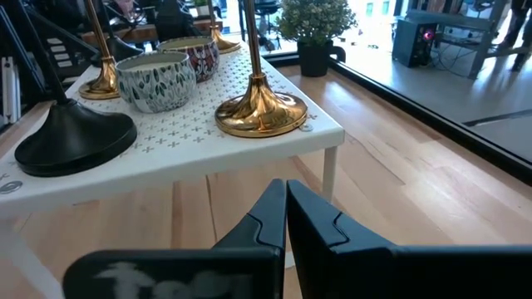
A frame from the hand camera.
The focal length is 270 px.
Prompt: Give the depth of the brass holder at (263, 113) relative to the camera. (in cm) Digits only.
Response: 17.4

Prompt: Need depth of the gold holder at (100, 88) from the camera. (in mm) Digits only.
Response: 256

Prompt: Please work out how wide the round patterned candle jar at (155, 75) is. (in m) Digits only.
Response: 0.058

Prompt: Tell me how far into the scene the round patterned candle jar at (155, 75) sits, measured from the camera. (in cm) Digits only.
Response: 19.4

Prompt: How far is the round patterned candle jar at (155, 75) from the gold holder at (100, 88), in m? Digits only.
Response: 0.100

